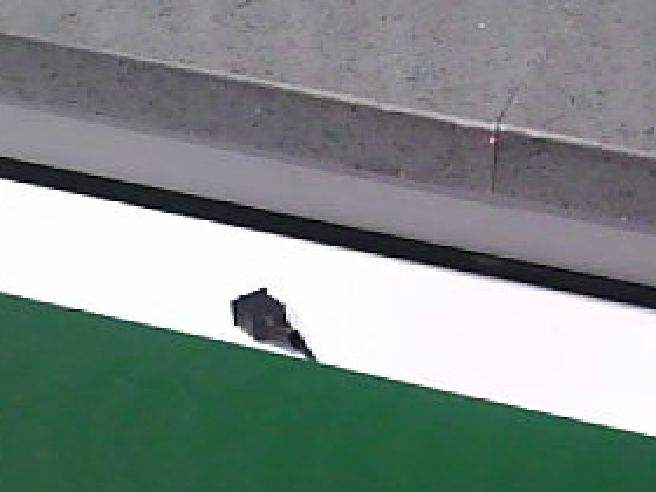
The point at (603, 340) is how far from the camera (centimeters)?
57.2
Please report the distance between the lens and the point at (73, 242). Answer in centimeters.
64.6
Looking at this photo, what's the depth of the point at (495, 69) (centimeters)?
60.5
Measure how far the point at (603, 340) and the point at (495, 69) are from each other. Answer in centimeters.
15.3
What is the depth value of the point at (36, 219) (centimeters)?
66.5
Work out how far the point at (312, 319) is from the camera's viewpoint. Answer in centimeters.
58.8
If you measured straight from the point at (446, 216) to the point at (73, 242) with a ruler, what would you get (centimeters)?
20.0
